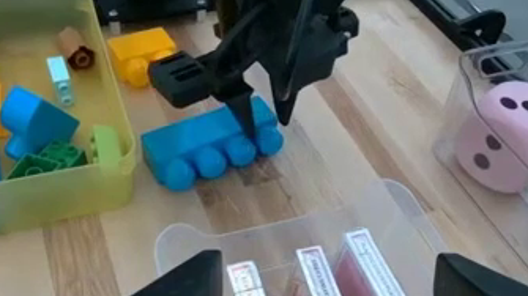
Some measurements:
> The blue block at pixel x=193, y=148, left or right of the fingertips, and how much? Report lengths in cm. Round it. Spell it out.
nine centimetres to the left
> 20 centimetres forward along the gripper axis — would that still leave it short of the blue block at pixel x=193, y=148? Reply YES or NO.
YES
